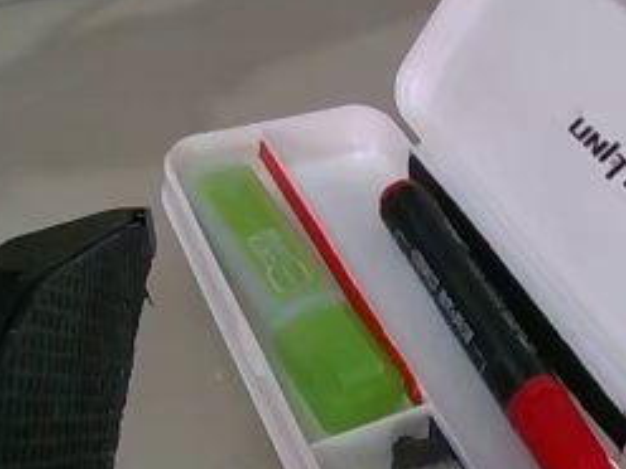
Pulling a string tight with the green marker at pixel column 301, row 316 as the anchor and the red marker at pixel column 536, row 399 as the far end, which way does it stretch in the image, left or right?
right
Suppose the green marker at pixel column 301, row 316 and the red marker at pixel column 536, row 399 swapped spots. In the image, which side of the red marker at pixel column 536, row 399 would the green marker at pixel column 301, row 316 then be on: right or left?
right
